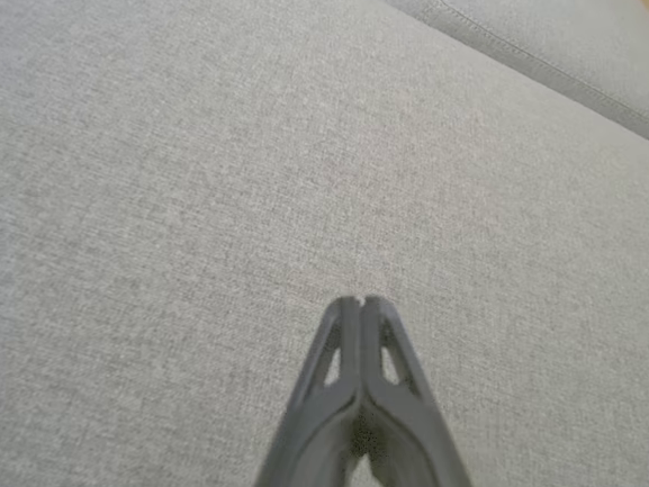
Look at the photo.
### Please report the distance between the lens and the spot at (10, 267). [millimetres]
Approx. 160 millimetres.

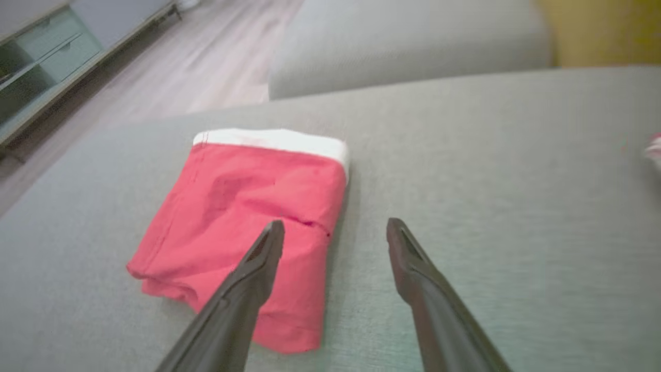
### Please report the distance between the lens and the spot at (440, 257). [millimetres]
Approx. 181 millimetres.

